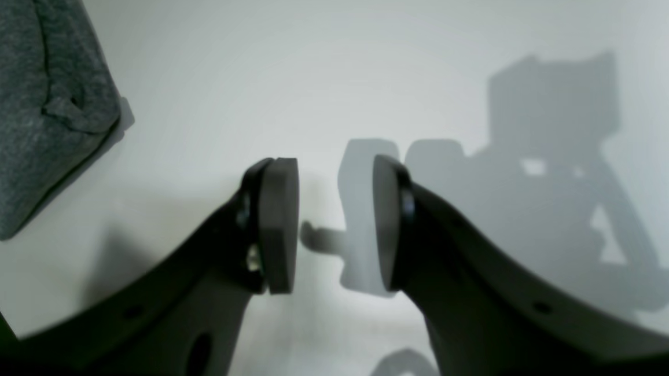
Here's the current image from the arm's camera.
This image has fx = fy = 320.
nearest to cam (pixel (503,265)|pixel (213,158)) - Pixel (503,265).
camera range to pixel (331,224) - 6.3 inches.
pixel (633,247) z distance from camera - 4.8 inches.
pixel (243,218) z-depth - 3.3 inches.
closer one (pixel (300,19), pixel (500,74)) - Pixel (500,74).
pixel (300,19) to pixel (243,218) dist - 5.5 inches.
